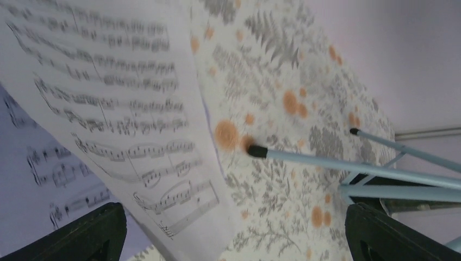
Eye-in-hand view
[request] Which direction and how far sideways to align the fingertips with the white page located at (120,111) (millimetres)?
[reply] 113 mm left.
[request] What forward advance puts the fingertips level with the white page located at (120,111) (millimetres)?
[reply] 145 mm.
